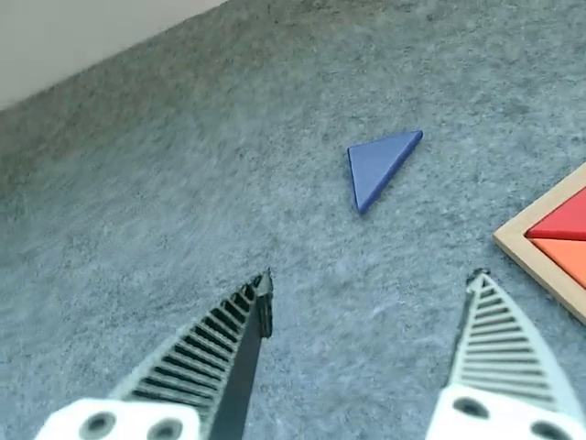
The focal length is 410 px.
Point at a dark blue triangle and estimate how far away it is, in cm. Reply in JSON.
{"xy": [375, 160], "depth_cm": 25.9}
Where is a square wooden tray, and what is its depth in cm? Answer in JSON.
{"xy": [548, 274], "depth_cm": 20.2}
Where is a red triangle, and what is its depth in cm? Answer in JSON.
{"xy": [564, 224], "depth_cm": 20.7}
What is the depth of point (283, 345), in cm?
23.9
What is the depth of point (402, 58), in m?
0.301
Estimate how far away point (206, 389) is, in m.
0.085
